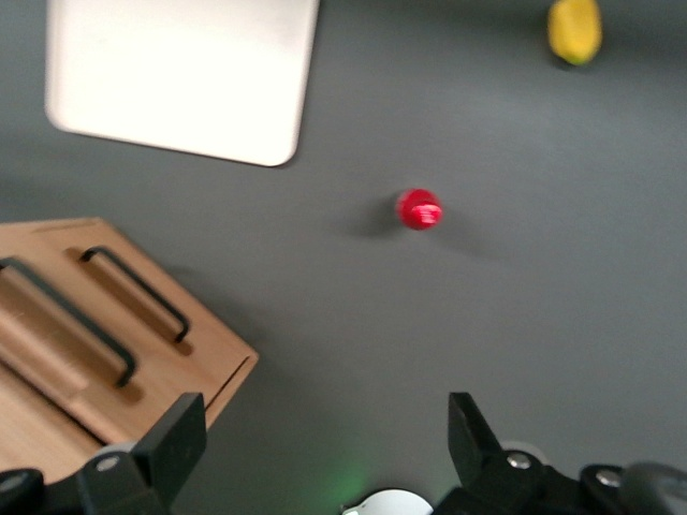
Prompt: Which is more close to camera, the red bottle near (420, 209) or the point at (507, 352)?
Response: The red bottle near (420, 209)

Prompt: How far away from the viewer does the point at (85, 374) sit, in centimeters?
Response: ~37.9 cm

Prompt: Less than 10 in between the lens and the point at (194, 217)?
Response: No

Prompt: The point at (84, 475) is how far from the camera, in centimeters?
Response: ~9.6 cm

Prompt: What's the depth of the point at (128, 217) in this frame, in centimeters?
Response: ~65.6 cm

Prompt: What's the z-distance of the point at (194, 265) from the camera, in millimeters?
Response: ~664 mm

